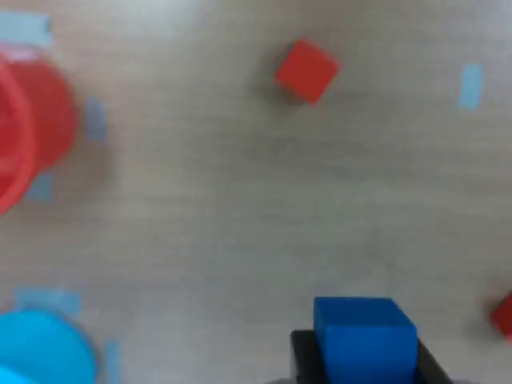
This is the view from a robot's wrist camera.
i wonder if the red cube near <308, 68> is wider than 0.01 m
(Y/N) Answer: Y.
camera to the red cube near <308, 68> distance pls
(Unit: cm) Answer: 25
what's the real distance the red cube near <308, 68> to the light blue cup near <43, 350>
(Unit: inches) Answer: 9
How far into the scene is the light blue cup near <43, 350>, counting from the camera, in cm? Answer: 30
